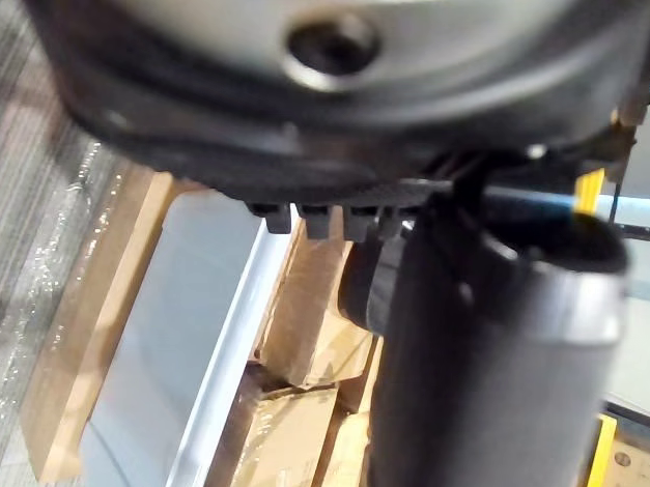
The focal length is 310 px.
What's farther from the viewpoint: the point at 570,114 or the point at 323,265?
the point at 323,265
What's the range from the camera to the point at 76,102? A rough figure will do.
52 mm
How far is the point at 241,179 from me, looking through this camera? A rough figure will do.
62 mm
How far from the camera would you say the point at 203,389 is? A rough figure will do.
304 mm
